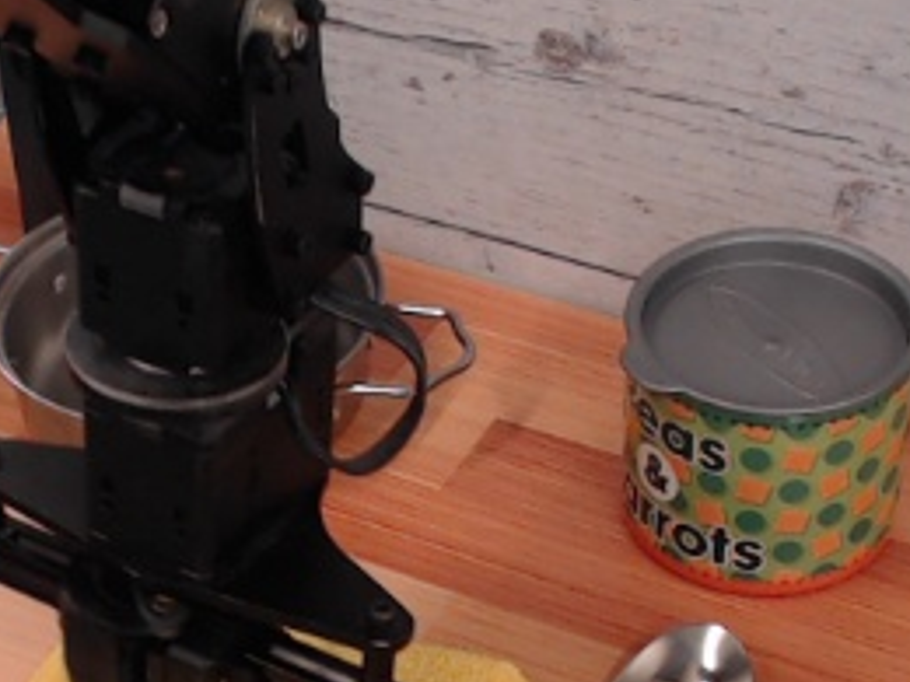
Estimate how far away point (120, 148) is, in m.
0.366
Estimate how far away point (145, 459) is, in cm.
39.0
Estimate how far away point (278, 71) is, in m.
0.332
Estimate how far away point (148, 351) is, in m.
0.374
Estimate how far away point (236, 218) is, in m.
0.356
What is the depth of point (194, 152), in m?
0.367
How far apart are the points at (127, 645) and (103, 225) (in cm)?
10.0
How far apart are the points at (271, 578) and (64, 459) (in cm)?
5.4
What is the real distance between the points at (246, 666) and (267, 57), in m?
0.132
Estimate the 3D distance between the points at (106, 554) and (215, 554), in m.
0.024
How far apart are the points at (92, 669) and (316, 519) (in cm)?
5.5
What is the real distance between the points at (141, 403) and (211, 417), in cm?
1.2
